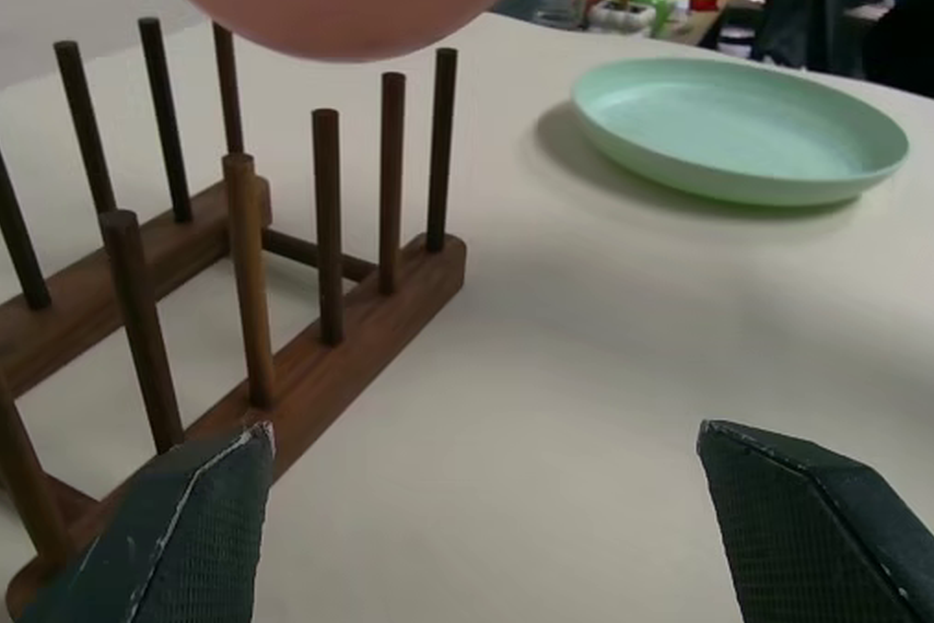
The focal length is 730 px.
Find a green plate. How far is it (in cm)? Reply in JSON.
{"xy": [741, 126], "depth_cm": 46.5}
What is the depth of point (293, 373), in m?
0.234
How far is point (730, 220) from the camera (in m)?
0.369
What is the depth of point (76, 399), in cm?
24.8
